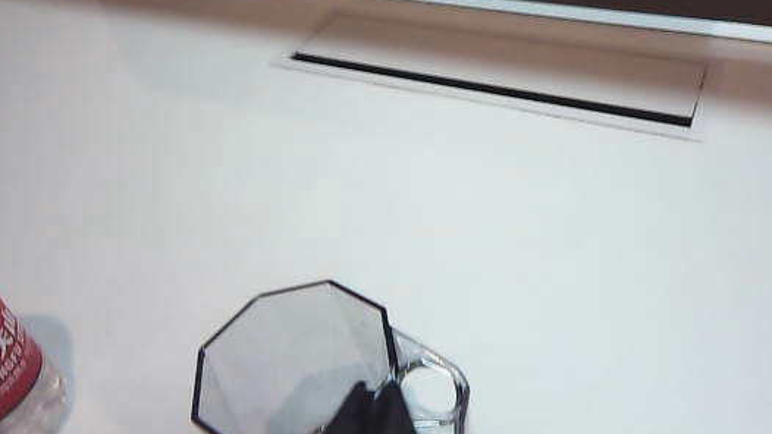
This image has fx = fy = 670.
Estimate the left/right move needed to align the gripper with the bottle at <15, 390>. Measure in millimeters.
Best guess: 202 millimeters to the left.
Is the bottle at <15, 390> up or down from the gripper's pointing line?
It's down.
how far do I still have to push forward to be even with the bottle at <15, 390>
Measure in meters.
Something like 0.150 meters.
